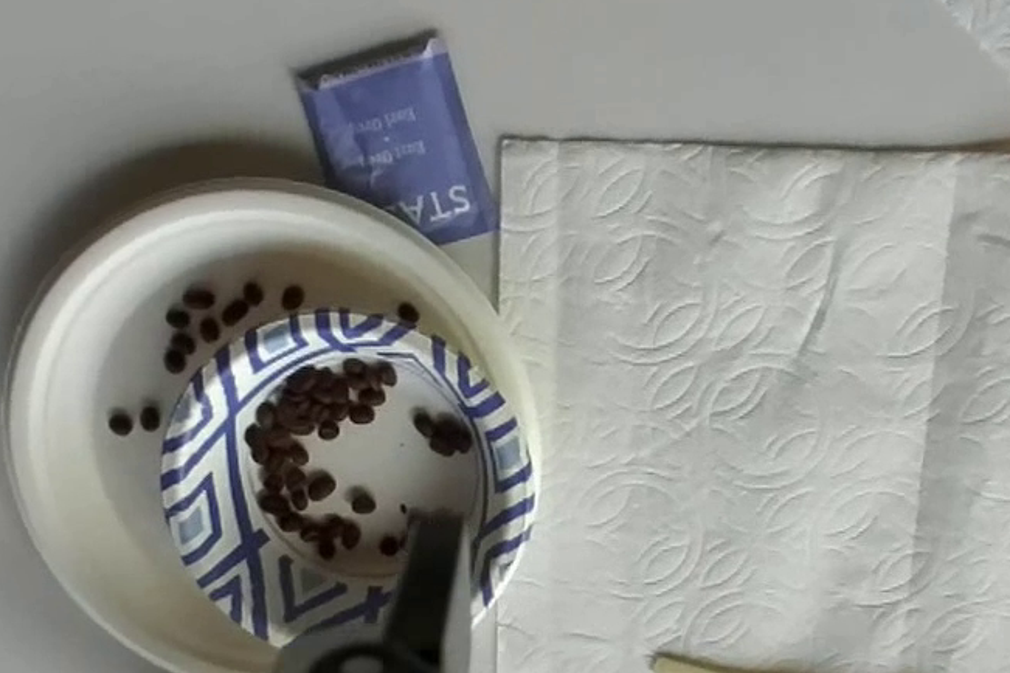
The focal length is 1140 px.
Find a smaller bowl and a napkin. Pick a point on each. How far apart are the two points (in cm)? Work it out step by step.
Smaller bowl: pixel (290, 593), depth ~ 49.2 cm
Napkin: pixel (885, 355), depth ~ 46.6 cm
Offset in the image plane ~ 26.9 cm
Depth offset = 49.2 - 46.6 = 2.6 cm
Total distance = sqrt(offset in the image plane**2 + depth offset**2) = sqrt(26.9**2 + 2.6**2) = 27.0 cm
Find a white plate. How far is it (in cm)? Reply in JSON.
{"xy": [270, 231], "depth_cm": 45.8}
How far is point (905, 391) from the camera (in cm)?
46.9
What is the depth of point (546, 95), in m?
0.446
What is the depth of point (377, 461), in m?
0.490
